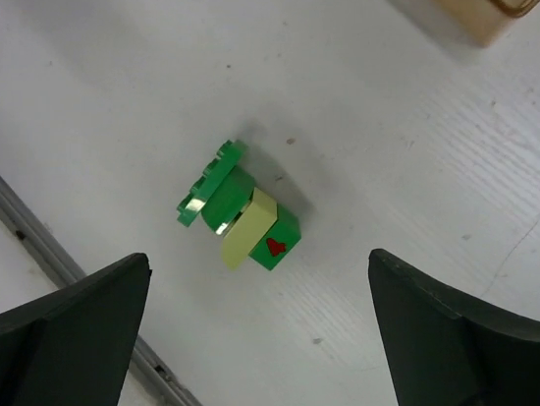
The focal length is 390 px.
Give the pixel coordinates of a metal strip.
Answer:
[74,275]

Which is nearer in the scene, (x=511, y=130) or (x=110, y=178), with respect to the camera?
(x=511, y=130)

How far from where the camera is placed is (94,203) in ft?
1.067

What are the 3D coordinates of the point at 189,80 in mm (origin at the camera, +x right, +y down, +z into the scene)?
(-59, -90, 286)

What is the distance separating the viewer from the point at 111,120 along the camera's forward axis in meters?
0.311

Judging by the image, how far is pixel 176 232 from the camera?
11.95 inches

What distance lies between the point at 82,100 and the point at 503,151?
0.309 meters

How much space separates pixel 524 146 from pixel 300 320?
0.595 ft

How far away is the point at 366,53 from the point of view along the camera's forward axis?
246 mm

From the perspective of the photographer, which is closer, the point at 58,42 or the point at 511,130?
the point at 511,130

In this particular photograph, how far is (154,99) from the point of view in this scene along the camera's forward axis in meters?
0.297

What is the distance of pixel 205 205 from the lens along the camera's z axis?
25.1 centimetres

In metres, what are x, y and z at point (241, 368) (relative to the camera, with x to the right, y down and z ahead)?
(-0.022, 0.128, 0.299)

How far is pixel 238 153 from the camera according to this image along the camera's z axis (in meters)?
0.244

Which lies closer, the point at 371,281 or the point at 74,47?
the point at 371,281

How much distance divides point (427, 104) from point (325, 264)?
0.123m

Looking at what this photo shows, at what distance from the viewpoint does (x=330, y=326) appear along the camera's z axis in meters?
0.272

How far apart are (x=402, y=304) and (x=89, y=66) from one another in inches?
12.00
